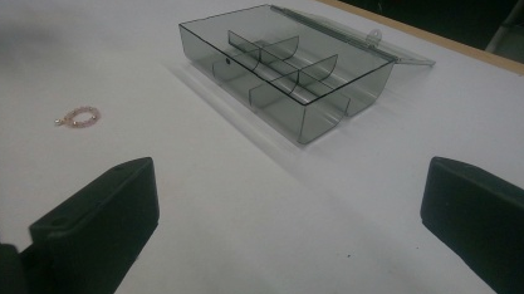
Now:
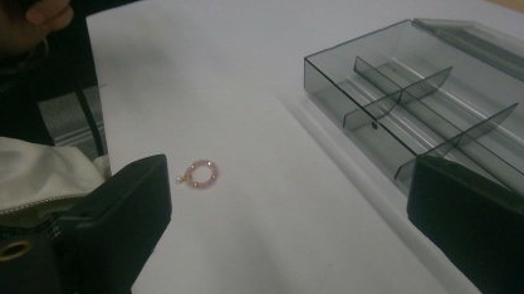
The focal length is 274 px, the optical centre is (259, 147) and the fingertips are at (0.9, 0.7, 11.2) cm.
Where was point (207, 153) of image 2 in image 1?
[90, 102]
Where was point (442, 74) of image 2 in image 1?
[292, 42]
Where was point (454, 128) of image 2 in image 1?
[293, 68]
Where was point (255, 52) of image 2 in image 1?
[146, 34]
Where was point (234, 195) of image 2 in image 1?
[113, 129]
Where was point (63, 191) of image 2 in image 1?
out of view
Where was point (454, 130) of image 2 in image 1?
[293, 69]
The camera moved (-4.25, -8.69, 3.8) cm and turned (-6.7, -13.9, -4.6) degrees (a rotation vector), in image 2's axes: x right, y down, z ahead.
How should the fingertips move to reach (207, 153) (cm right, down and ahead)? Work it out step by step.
Same point in image 1: (90, 102)
Lens distortion: small
Without the rotation = (90, 102) rotated by (6.7, 13.9, 4.6) degrees = (173, 65)
Parallax in y = 65 - 153 = -88 px
Pixels from centre = 65 - 147 = -82 px
Depth = (focal length * move down - pixels from centre * move ahead) / parallax = (274 * (-8.69) - (-82) * 3.8) / (-88) = (-2381.06 - (-311.6)) / (-88) = -2069.46 / (-88) = 23.5 cm
Right of the camera = (x - centre x) * depth / focal length = (207 - 259) * 23.5 / 274 = -4.5 cm
Down from the camera = (y - centre y) * depth / focal length = (153 - 147) * 23.5 / 274 = 0.5 cm
Offset = (right, down, depth) - fingertips = (-4.5, 0.5, 23.5) - (0.9, 0.7, 11.2) = (-5.4, -0.2, 12.3) cm
If I closed now, would that point be between the fingertips? no
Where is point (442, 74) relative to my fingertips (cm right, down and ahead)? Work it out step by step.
Same point in image 1: (292, 42)
Lens distortion: small
Without the rotation = (292, 42) rotated by (6.7, 13.9, 4.6) degrees = (378, 1)
Parallax in y = 1 - 74 = -73 px
Pixels from centre = 1 - 147 = -146 px
Depth = (focal length * move down - pixels from centre * move ahead) / parallax = (274 * (-8.69) - (-146) * 3.8) / (-73) = (-2381.06 - (-554.8)) / (-73) = -1826.26 / (-73) = 25.0 cm
Right of the camera: about 16.9 cm
Down from the camera: about -6.7 cm
Offset = (right, down, depth) - fingertips = (16.9, -6.7, 25.0) - (0.9, 0.7, 11.2) = (16.0, -7.4, 13.8) cm
If I closed now, would that point be between the fingertips? no
